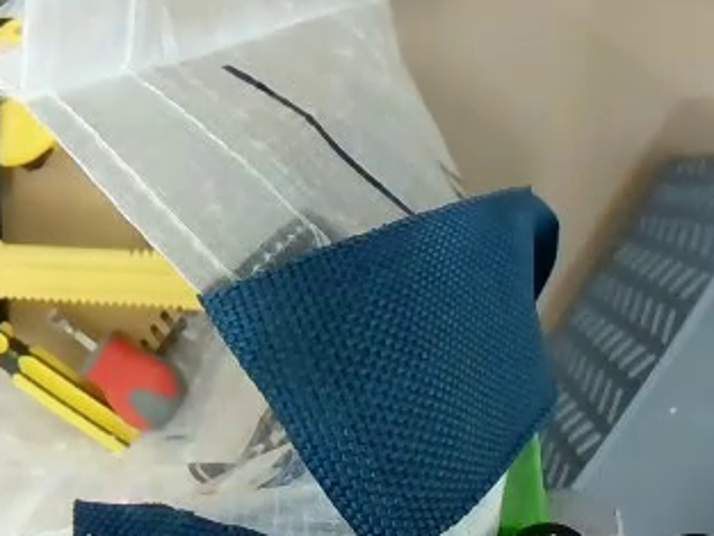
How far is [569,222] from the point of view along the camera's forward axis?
15.09 inches

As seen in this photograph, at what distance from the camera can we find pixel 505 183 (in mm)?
382

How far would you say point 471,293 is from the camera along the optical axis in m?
0.112

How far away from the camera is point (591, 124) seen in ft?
1.242

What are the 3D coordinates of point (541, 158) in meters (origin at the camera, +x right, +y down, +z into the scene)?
(0.086, -0.051, 0.381)

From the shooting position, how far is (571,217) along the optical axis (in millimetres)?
383

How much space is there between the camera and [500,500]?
0.119m

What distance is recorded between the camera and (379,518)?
102mm

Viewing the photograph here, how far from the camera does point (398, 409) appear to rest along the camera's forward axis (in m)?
0.103

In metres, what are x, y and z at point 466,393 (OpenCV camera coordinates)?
(0.014, 0.017, 0.109)

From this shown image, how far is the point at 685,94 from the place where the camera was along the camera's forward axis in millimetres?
376

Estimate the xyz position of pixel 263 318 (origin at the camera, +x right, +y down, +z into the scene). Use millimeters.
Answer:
(-11, 6, 96)
